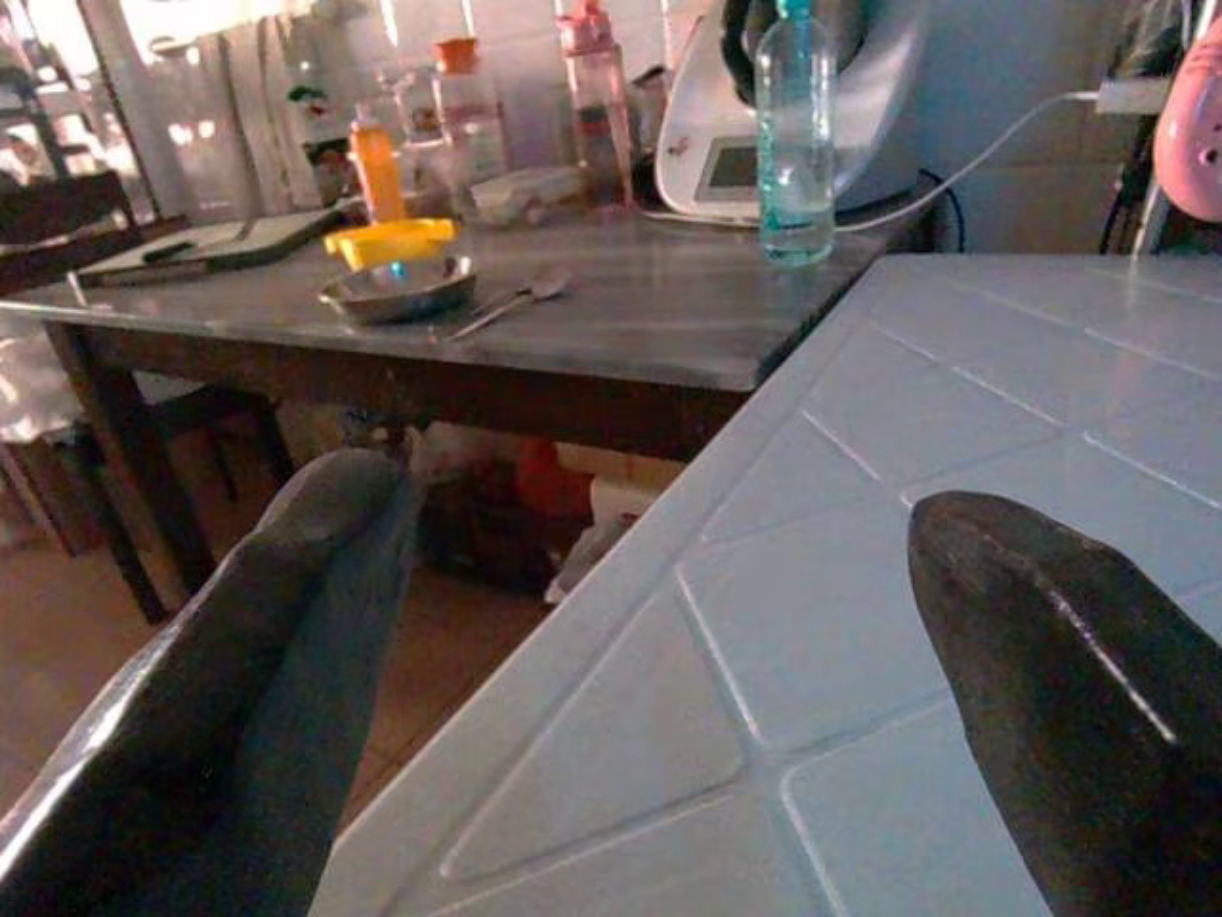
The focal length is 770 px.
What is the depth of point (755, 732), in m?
0.218
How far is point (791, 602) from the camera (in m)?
0.270
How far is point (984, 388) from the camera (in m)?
0.416
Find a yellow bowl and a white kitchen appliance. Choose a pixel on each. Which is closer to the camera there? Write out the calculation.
Yellow bowl: pixel (401, 239), depth ≈ 78.8 cm
White kitchen appliance: pixel (707, 144), depth ≈ 87.8 cm
Compare the depths: 78.8 < 87.8
Closer: yellow bowl
